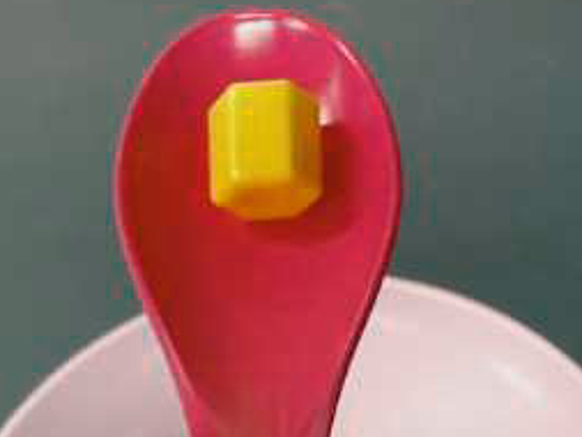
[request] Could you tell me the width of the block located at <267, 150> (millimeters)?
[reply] ~11 mm
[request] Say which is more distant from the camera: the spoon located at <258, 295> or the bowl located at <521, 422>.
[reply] the bowl
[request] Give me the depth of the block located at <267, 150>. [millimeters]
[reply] ~148 mm
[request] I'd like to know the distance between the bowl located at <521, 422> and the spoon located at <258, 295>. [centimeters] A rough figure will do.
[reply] ~19 cm
